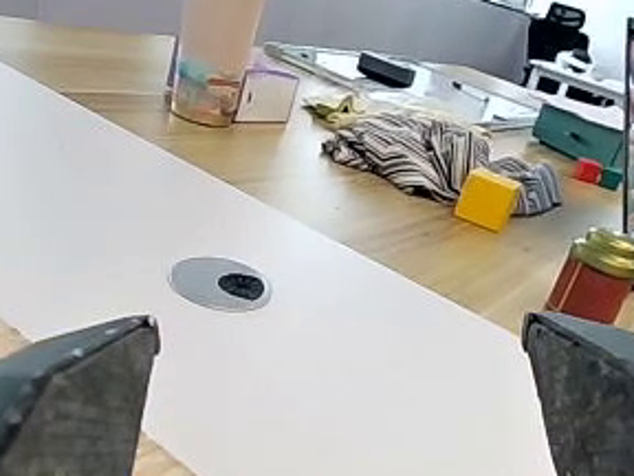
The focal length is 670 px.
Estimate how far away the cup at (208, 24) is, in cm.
65.2
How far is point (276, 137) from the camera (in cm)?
76.0
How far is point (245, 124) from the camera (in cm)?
77.3
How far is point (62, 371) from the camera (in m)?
0.074
